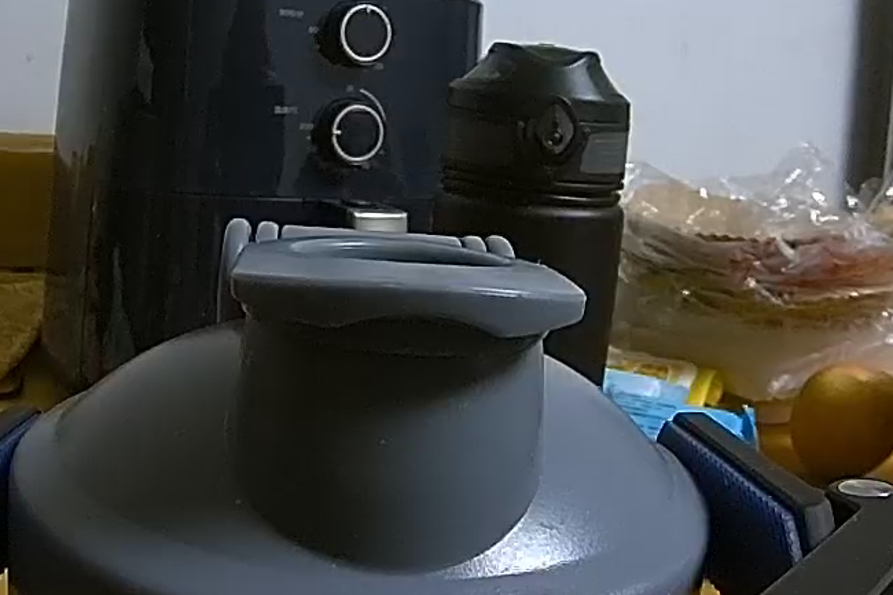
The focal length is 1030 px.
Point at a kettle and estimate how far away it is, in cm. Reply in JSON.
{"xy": [341, 498], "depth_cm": 8.8}
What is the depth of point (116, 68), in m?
0.59
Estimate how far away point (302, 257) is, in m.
0.09
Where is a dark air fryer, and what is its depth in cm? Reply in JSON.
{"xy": [272, 88], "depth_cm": 56.7}
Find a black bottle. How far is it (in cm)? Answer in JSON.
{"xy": [539, 118], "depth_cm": 35.4}
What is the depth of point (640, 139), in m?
1.29
